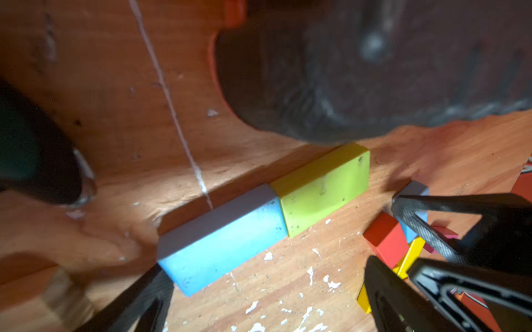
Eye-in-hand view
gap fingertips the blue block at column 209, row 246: 3.2 centimeters
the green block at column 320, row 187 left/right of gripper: right
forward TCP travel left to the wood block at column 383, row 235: 5.4 centimeters
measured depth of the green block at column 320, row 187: 10.3 centimeters
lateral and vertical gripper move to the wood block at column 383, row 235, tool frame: 9.9 centimeters right / 3.9 centimeters down
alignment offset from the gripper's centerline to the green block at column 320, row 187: 2.8 centimeters right / 2.9 centimeters up
